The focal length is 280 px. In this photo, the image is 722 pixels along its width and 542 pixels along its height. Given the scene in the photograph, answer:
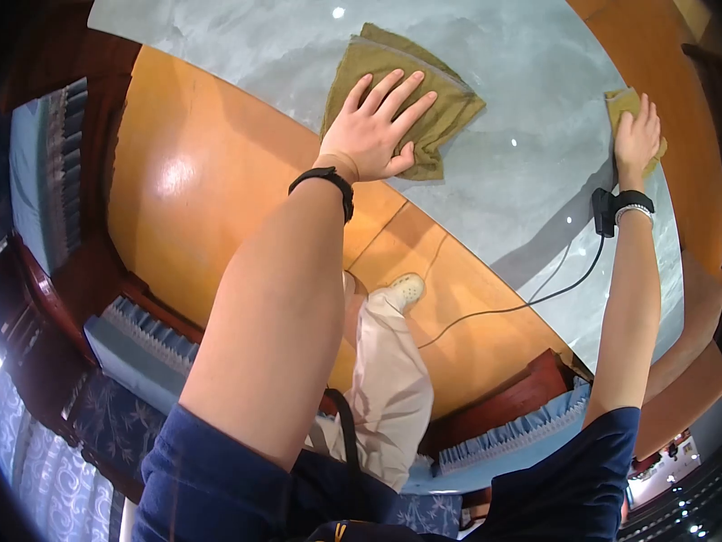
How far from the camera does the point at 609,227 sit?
270 millimetres

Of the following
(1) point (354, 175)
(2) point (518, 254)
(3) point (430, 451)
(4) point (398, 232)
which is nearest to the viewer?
(1) point (354, 175)

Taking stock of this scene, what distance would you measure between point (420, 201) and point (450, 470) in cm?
156.3

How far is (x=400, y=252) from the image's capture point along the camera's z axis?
921 millimetres

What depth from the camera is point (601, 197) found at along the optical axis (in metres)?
0.27

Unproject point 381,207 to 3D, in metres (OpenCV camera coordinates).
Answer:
(0.060, -0.190, 0.813)

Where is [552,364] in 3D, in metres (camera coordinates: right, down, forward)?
(0.980, 0.479, 1.124)

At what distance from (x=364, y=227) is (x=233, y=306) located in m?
0.78

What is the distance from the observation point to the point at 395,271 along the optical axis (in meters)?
0.97

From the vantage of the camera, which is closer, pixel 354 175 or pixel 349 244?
pixel 354 175

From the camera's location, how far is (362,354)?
83.5 centimetres

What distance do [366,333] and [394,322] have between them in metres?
0.10

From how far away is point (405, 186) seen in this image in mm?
344

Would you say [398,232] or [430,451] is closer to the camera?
[398,232]

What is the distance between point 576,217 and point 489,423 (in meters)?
1.36

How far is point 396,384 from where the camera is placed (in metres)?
0.64

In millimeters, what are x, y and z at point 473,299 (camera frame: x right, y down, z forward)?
(435, 111, 1016)

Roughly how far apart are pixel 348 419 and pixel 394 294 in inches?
20.40

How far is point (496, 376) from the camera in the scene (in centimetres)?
131.8

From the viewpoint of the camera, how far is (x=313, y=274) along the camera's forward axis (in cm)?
13.2

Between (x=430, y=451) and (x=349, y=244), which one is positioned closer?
(x=349, y=244)

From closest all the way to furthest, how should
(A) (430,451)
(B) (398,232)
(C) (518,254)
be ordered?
(C) (518,254) → (B) (398,232) → (A) (430,451)

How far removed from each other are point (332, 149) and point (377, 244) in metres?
0.62
